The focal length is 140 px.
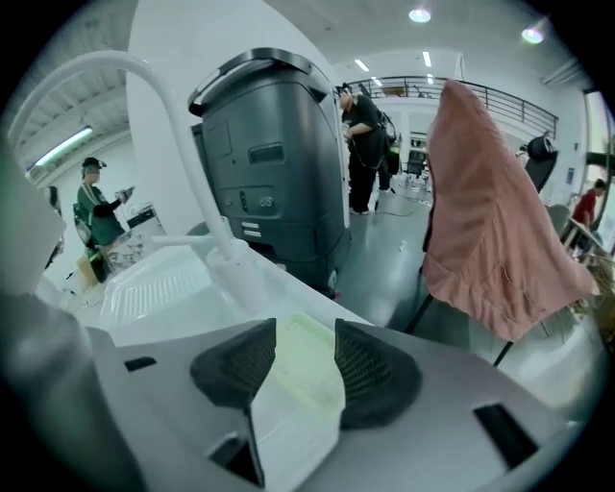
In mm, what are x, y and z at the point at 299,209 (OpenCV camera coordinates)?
(-25, -136, 485)

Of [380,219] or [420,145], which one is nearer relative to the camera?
[380,219]

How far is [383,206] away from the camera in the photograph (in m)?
1.879

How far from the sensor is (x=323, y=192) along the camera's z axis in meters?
0.497

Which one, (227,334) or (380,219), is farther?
(380,219)

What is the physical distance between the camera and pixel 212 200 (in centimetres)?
12.0

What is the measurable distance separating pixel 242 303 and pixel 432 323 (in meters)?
0.865

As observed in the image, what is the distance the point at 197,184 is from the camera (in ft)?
0.333

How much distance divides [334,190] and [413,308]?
2.420 feet

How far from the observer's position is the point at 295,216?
49.8 centimetres

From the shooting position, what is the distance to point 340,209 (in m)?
0.683

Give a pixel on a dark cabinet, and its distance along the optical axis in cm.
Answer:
[279, 154], 38.7 cm

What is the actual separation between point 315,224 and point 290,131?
313mm

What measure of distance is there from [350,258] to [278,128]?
87.8cm

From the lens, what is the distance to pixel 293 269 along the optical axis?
645 millimetres

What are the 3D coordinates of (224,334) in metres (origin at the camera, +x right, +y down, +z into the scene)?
(-0.043, 0.045, 0.064)

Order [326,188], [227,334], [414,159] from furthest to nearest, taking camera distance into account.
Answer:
[414,159] > [326,188] > [227,334]

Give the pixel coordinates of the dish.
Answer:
(308,384)

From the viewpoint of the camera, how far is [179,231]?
21.69 inches
